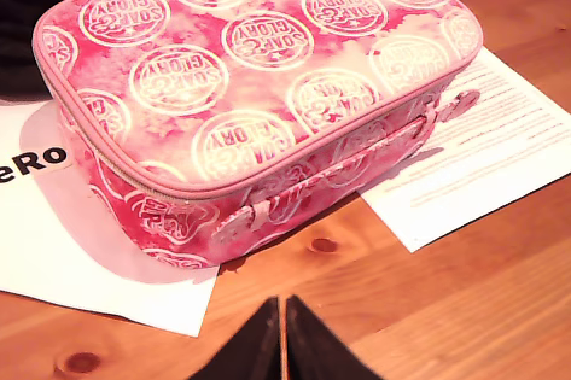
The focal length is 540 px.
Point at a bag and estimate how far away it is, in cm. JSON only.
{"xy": [238, 85], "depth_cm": 29.1}
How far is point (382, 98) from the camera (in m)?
0.29
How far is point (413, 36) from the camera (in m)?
0.32
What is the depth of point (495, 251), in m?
0.34
